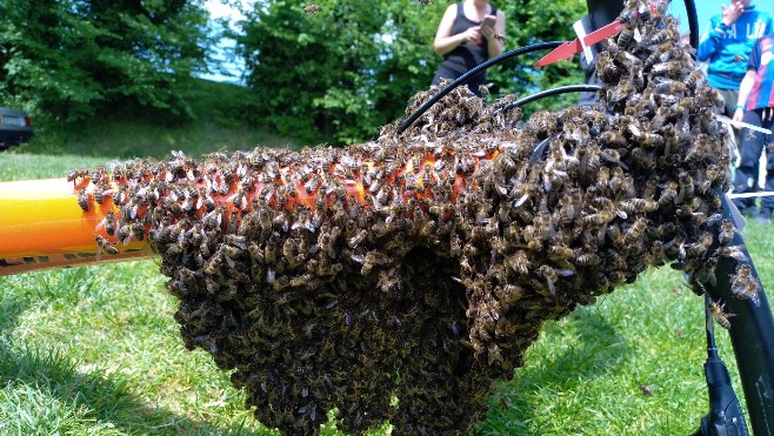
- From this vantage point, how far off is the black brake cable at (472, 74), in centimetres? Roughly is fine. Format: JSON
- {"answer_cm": 55}
